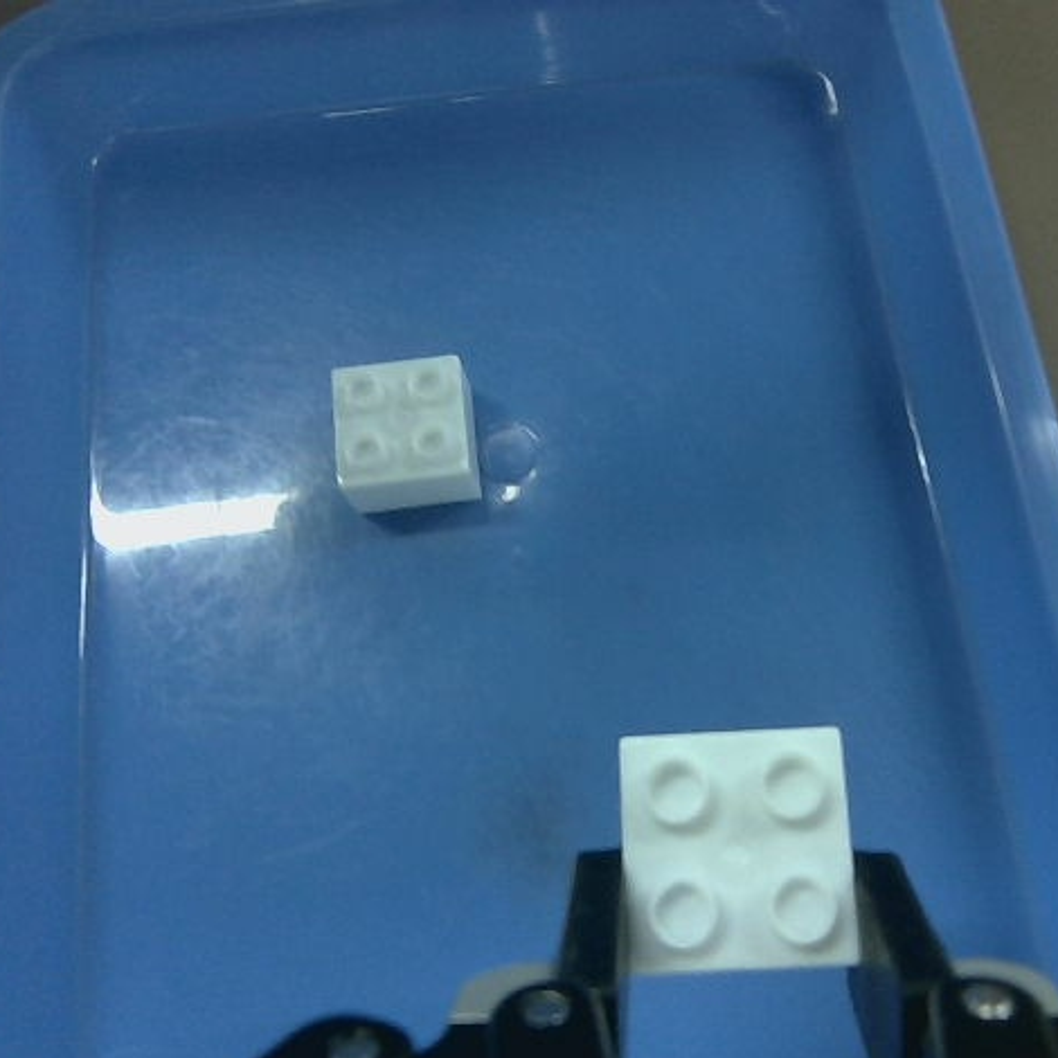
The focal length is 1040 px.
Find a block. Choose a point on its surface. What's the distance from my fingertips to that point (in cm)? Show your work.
Where the fingertips would meet: pixel (739, 924), depth ≈ 16.0 cm
Block: pixel (732, 816), depth ≈ 14.4 cm
Ahead = object depth - fingertip depth = 14.4 - 16.0 = -1.6 cm
Right of the fingertips ≈ -0.2 cm
Down from the fingertips ≈ -2.1 cm
Straight-line distance = √(ahead² + right² + down²) = √((-1.6)² + (-0.2)² + (-2.1)²) = 2.6 cm
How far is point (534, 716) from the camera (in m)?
0.25
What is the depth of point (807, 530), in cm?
26.7
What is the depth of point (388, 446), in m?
0.25
